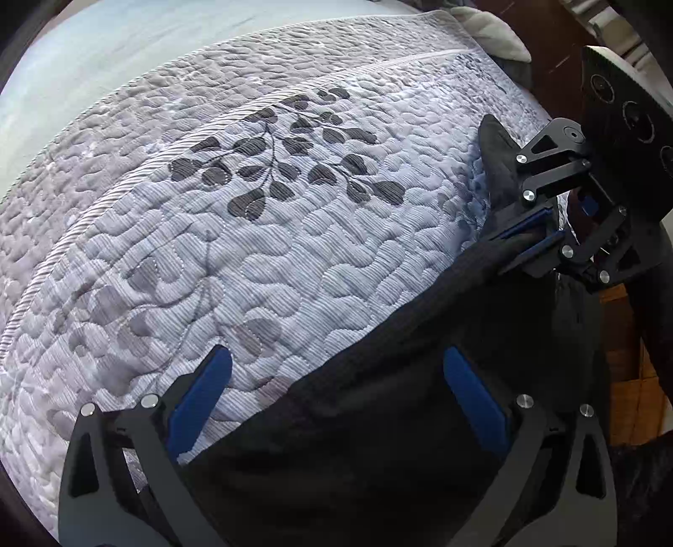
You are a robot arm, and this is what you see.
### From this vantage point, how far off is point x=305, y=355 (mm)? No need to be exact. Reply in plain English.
In this image, the depth of point x=305, y=355 is roughly 144mm.

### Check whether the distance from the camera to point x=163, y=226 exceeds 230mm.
no

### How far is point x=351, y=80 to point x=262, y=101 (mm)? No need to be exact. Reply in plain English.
The Euclidean distance from point x=351, y=80 to point x=262, y=101 measures 107mm.

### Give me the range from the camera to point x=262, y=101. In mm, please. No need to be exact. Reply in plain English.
Point x=262, y=101 is at a depth of 184mm.

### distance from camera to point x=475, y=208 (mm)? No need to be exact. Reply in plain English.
The z-distance from the camera to point x=475, y=208 is 225mm.

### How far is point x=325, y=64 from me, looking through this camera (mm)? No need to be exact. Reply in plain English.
Measured from the camera, point x=325, y=64 is 218mm away.

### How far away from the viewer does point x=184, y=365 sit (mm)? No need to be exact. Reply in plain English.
Point x=184, y=365 sits 121mm from the camera.

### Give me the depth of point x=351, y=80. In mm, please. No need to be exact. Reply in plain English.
In this image, the depth of point x=351, y=80 is roughly 222mm.

